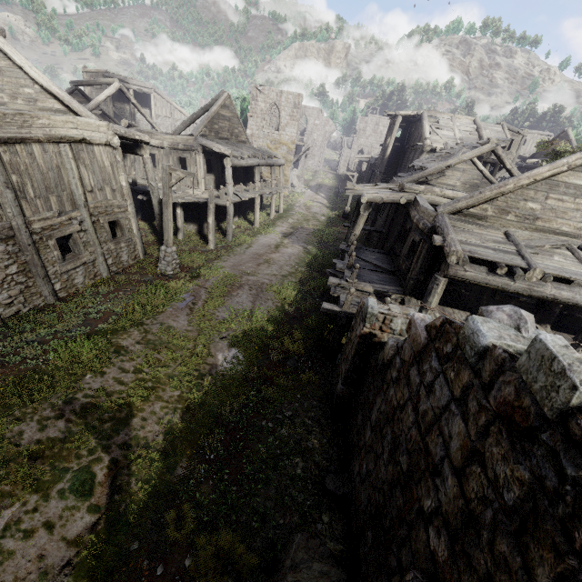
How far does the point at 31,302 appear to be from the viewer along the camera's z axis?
9.70 metres

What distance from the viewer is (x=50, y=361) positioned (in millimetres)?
7730

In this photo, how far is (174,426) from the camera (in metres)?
6.76

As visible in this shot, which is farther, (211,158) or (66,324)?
(211,158)

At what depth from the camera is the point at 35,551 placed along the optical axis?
4.52 meters

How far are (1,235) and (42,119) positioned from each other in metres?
3.91

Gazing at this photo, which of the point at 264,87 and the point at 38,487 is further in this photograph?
the point at 264,87

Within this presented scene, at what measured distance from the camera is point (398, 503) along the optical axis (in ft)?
12.5

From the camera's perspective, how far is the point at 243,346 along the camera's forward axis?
962cm

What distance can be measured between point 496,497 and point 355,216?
16.2 metres

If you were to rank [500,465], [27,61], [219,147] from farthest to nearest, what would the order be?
[219,147] > [27,61] > [500,465]

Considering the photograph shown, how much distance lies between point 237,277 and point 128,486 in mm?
9862

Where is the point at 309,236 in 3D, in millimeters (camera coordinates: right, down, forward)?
(1495, -4340, 23344)

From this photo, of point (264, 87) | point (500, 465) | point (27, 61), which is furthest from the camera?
point (264, 87)

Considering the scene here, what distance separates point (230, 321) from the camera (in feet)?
33.6

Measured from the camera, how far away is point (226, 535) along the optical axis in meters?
5.18

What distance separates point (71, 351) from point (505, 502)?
9.95 m

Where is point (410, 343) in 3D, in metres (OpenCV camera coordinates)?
(1.87, 0.82, 4.55)

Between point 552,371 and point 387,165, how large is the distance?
3618 centimetres

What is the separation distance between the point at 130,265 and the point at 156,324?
18.0ft

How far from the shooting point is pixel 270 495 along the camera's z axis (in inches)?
234

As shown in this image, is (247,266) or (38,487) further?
(247,266)

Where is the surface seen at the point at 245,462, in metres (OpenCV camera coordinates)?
(-1.00, 3.80, 6.46)
